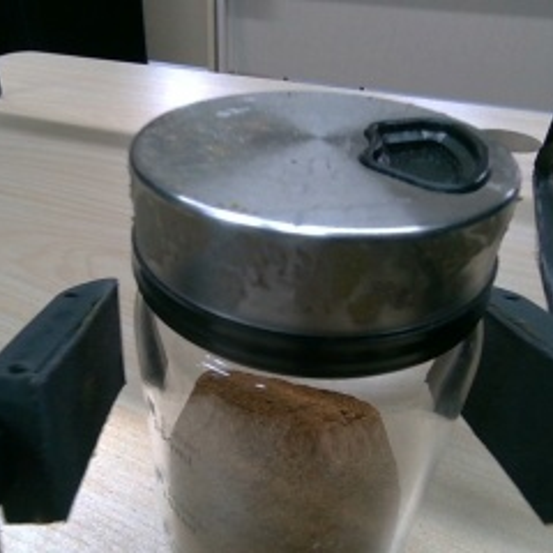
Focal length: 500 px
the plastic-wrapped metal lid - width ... 0.040 m
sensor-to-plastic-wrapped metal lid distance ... 0.051 m
